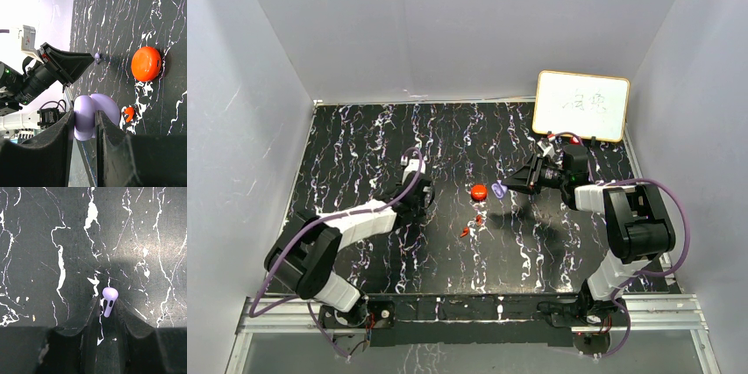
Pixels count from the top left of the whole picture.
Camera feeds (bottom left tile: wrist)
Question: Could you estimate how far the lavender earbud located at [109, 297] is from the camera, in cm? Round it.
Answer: About 16 centimeters from the camera.

